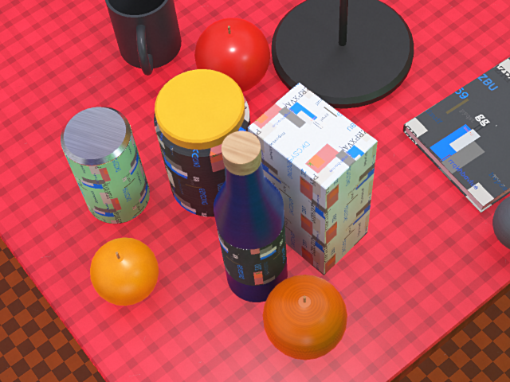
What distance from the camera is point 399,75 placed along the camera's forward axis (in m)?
0.99

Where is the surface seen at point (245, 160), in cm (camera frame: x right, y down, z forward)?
(-0.8, -2.3, 69.8)

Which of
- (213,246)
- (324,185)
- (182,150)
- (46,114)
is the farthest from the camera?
(46,114)

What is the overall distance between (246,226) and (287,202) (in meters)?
0.09

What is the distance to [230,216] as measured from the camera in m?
0.76

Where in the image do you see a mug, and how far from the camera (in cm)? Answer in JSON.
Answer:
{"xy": [146, 32], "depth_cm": 98.5}

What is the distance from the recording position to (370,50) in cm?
101.2

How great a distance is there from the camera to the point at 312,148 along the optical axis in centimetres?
77.3

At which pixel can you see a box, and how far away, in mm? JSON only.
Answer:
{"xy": [318, 174], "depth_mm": 760}

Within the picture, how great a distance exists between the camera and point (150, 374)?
0.86 metres

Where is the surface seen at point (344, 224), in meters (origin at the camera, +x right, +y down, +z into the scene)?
(0.082, 0.030, 0.847)

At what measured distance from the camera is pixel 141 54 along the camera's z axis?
966mm

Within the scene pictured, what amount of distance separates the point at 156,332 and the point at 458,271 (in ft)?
0.98

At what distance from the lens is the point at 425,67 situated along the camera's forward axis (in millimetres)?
1019

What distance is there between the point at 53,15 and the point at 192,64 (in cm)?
18.6

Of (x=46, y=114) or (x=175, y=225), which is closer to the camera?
(x=175, y=225)

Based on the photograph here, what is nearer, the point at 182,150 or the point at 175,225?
the point at 182,150

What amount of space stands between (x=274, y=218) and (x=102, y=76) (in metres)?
0.36

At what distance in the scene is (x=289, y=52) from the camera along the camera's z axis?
3.336 feet
